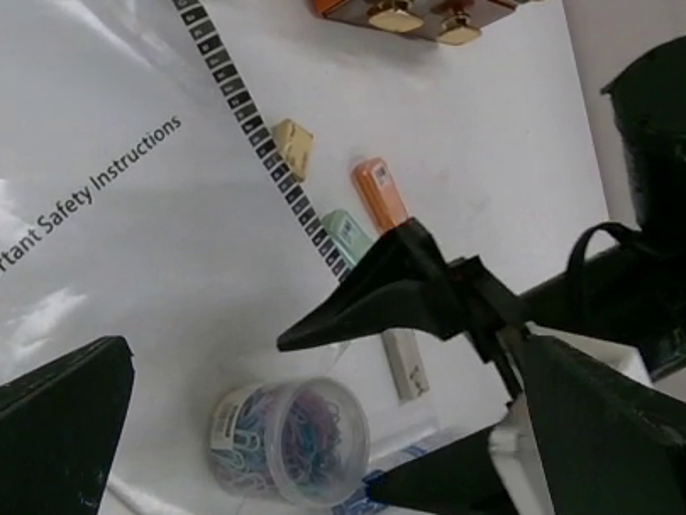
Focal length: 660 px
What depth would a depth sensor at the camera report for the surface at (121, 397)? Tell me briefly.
14.5 cm or so.

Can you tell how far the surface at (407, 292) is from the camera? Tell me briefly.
The depth is 24.4 cm.

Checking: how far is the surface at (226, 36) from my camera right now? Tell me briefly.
Its depth is about 38.9 cm.

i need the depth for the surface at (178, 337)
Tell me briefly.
About 32.4 cm from the camera.

